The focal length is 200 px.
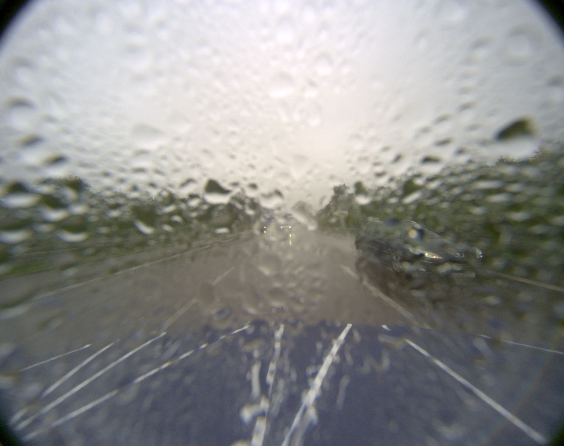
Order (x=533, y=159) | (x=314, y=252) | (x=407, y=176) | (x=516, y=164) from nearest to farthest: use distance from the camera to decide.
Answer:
(x=314, y=252) < (x=533, y=159) < (x=516, y=164) < (x=407, y=176)

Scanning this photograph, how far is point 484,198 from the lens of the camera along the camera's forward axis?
28.8 metres

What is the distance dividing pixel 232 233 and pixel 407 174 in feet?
138

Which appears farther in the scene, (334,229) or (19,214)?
(19,214)

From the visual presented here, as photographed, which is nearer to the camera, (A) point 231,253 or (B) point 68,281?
(B) point 68,281

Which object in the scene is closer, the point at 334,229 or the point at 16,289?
the point at 16,289

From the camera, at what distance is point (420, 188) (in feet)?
149

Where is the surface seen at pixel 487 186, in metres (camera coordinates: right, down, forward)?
(30.29, -5.70, 29.39)

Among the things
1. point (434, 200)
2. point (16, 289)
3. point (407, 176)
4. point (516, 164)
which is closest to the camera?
point (16, 289)

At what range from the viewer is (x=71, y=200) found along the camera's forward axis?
262 feet

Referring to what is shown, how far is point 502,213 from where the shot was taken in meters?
7.17

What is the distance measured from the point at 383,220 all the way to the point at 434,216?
4.94m

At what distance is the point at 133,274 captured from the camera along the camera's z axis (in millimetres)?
7196

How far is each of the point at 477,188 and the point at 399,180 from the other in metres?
22.9

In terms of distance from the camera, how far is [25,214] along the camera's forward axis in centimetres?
6694

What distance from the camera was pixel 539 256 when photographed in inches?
203

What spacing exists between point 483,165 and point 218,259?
44148 millimetres

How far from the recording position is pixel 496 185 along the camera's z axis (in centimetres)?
2729

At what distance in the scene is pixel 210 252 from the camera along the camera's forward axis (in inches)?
482

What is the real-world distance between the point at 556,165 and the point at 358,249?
30.8 metres

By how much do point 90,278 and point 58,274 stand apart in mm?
2338

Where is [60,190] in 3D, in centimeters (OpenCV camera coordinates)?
(-8791, -1368, 7818)

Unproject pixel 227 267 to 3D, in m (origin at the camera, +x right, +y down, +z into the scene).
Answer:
(-2.15, 1.64, 7.69)
